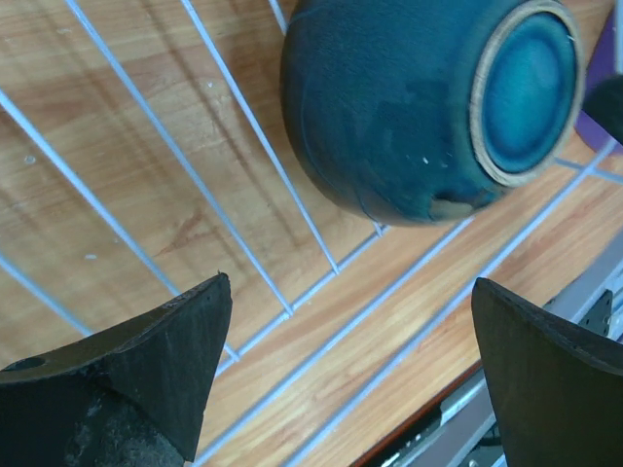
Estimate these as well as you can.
how much left or right till im lined up with the dark bowl at (431,87)
0.024 m to the right
How far ahead of your fingertips is the dark bowl at (431,87), counting only the way the gripper faces?
0.034 m
